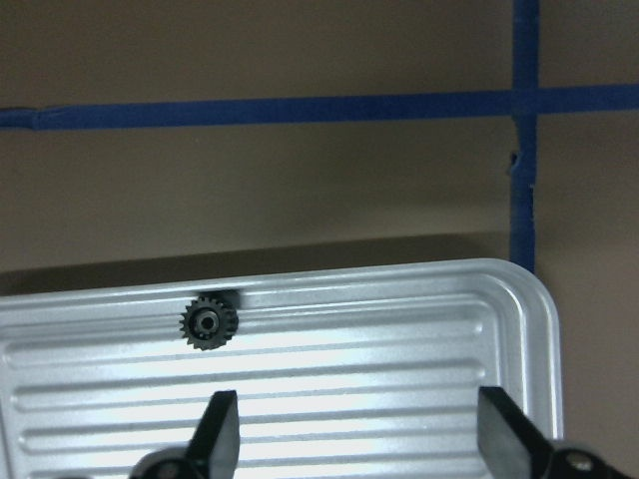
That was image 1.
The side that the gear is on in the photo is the left.
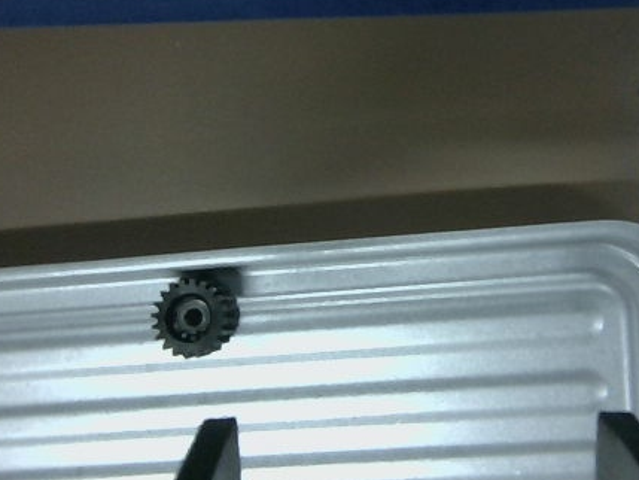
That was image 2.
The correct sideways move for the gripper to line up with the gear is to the left.
